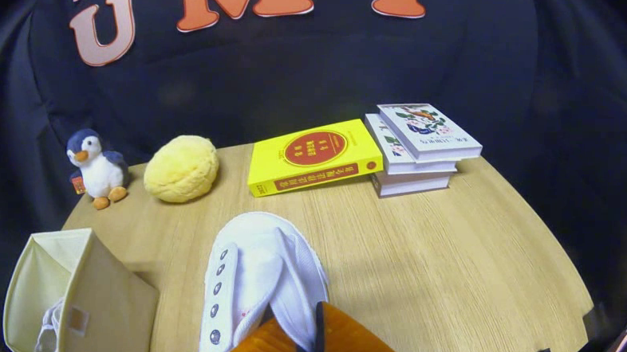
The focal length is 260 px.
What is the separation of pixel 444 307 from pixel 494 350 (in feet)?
0.358

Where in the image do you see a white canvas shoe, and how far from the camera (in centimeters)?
[258, 276], 12.7 centimeters

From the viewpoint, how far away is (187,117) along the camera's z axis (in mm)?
709

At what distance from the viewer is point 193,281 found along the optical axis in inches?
13.35

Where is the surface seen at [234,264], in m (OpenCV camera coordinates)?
(-0.044, 0.055, 0.133)

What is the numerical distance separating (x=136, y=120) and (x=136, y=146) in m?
0.118

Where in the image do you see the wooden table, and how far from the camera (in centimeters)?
[453, 276], 30.1 centimeters

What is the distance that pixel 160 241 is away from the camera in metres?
0.413

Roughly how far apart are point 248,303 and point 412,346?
24.6cm

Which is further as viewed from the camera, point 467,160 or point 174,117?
point 174,117

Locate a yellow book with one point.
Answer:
(313, 158)

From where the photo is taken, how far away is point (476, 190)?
1.458 feet

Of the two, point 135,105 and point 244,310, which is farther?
point 135,105

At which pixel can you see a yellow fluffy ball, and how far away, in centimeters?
(181, 169), 45.8 centimeters

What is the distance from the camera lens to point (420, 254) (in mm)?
343

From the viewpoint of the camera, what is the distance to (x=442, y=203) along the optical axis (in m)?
0.427

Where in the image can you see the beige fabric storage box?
(99,320)

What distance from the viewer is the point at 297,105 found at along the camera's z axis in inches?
27.40

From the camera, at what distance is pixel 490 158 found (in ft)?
2.592

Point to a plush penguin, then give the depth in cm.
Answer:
(96,169), 48.8 cm

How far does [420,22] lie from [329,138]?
17.94 inches

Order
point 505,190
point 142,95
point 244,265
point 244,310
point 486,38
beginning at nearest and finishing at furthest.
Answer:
point 244,310 → point 244,265 → point 505,190 → point 486,38 → point 142,95

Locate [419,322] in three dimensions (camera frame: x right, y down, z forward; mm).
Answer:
(132, 204, 255)
